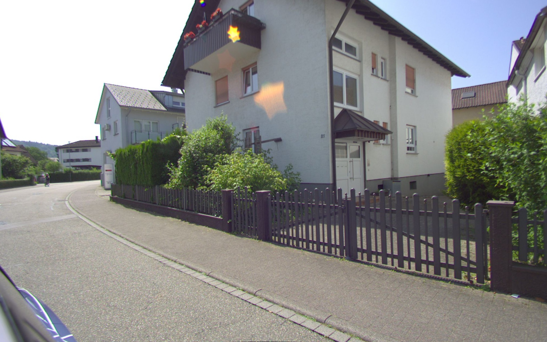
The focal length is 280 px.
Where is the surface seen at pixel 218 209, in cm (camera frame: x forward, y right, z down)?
(697, -124, 95)

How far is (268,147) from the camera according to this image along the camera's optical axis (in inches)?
460

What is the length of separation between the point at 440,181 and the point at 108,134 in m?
29.5

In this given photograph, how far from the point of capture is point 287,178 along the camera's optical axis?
9.27 meters

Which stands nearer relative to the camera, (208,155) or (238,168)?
(238,168)

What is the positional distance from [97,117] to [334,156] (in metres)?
31.4

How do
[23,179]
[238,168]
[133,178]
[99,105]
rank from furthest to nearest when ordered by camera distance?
1. [23,179]
2. [99,105]
3. [133,178]
4. [238,168]

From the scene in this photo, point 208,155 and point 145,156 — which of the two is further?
point 145,156

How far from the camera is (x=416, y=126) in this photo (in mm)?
13860

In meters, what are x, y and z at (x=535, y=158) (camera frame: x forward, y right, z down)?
(3.29, 3.09, -0.13)

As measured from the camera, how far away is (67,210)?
12971 mm

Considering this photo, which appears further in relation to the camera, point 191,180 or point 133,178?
point 133,178

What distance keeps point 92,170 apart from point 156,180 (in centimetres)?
7072

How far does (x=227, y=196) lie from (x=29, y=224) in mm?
7046

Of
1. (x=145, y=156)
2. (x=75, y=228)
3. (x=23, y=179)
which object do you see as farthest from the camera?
(x=23, y=179)

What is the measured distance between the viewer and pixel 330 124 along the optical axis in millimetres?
9551

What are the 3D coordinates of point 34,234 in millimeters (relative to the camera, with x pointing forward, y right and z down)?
(7292, -6025, 1613)

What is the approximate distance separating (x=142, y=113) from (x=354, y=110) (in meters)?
22.7

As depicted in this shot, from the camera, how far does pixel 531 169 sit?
11.5ft

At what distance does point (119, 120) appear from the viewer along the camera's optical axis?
26.1m

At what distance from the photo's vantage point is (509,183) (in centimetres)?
416

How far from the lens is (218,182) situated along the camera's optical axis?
7250 millimetres

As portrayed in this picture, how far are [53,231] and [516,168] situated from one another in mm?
10250
